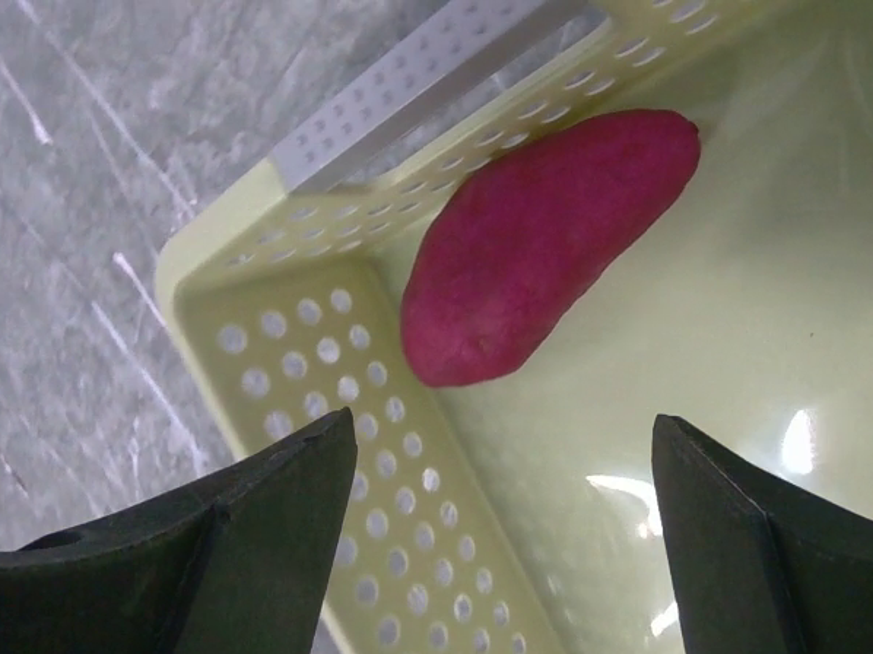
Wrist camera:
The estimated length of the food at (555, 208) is 3.9 inches.
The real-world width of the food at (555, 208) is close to 1.8 inches.
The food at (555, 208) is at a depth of 6.6 inches.
